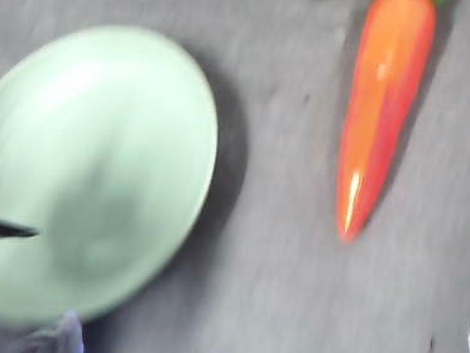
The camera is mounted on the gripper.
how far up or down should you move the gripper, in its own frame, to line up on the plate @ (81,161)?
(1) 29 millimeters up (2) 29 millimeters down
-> (2) 29 millimeters down
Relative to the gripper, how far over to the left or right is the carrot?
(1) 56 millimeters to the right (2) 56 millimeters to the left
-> (1) 56 millimeters to the right
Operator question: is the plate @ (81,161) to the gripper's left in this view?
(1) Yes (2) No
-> (1) Yes
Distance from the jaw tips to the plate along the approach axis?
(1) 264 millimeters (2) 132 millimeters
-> (1) 264 millimeters
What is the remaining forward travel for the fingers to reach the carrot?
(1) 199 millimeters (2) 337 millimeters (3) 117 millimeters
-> (1) 199 millimeters
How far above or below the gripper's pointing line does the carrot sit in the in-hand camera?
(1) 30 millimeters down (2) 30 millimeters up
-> (2) 30 millimeters up
